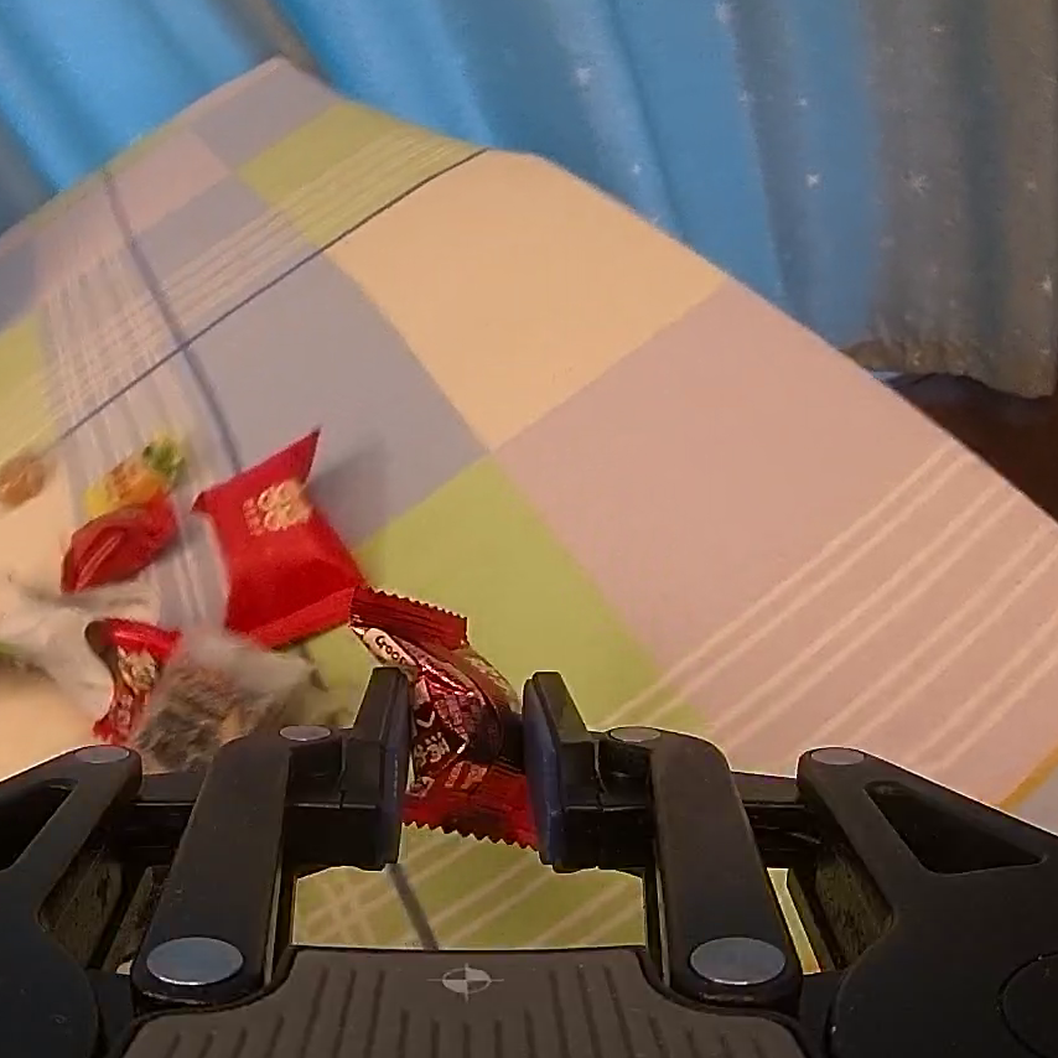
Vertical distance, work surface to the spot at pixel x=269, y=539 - 0.020 m
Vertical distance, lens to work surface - 0.188 m
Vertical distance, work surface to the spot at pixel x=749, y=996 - 0.122 m
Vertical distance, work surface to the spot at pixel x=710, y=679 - 0.000 m
